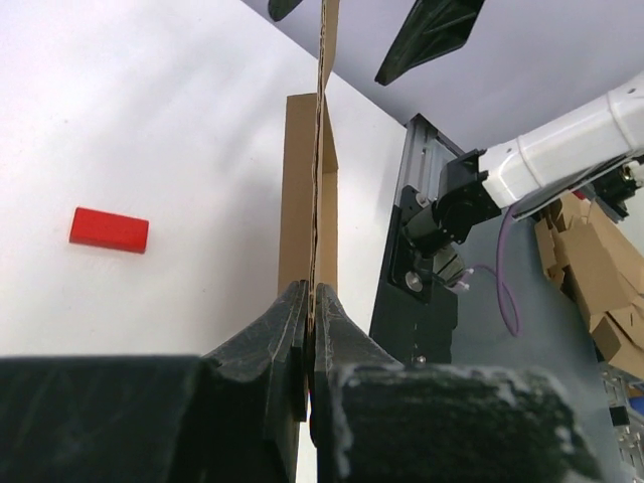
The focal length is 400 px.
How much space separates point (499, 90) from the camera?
0.68 m

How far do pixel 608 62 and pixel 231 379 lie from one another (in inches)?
30.93

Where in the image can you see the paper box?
[299,181]

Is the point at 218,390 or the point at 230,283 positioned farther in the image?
the point at 230,283

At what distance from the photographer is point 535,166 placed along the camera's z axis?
422 mm

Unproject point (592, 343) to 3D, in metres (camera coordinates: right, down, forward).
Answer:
(0.504, 0.186, 0.738)

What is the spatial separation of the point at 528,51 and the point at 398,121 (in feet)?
0.80

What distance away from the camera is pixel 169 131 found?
434 millimetres

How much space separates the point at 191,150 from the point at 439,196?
0.990ft

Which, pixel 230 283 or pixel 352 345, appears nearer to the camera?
pixel 352 345

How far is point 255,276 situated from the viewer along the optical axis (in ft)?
1.34

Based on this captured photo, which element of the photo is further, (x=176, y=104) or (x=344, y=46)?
(x=344, y=46)

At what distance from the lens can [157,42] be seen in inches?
19.10

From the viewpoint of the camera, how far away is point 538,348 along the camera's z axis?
24.87 inches

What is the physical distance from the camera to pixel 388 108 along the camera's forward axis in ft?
2.47

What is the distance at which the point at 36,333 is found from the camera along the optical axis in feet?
0.93

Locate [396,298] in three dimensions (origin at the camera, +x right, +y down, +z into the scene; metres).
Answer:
(0.091, 0.068, 0.506)

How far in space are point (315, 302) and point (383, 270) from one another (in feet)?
1.34
